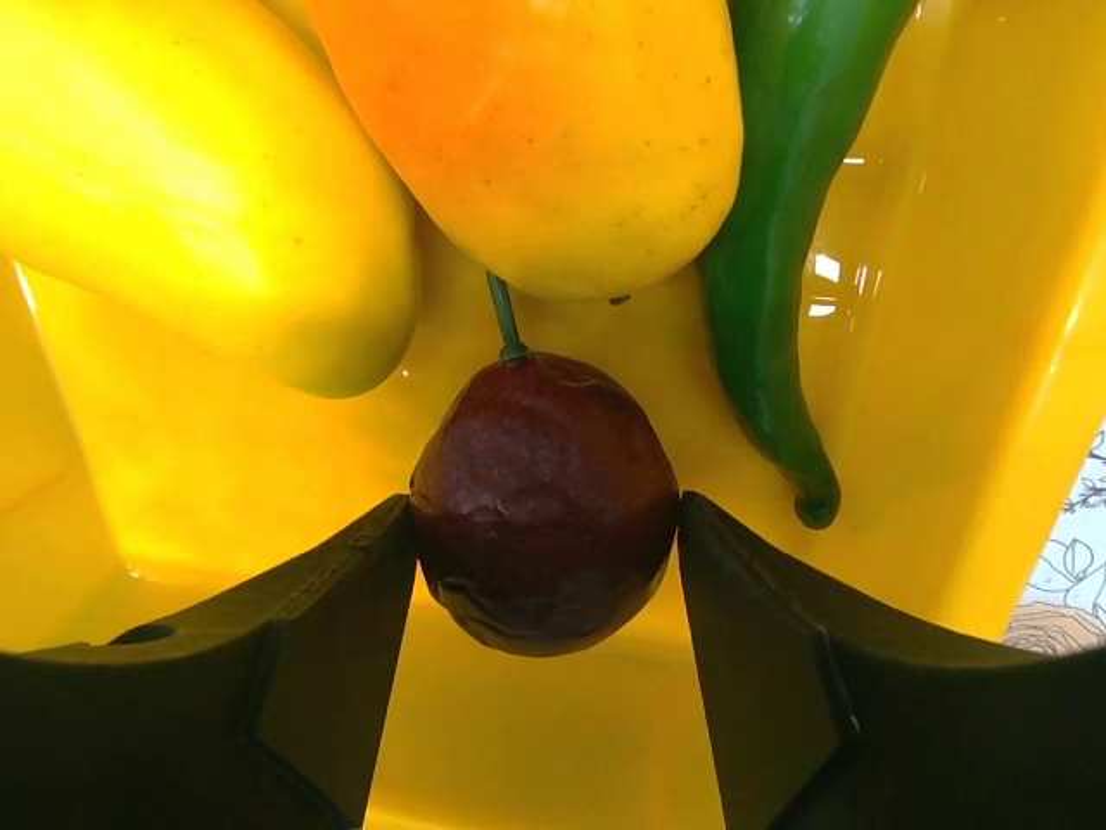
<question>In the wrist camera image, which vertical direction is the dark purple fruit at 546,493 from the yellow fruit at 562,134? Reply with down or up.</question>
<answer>down</answer>
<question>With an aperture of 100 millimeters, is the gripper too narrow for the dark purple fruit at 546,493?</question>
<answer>nope</answer>
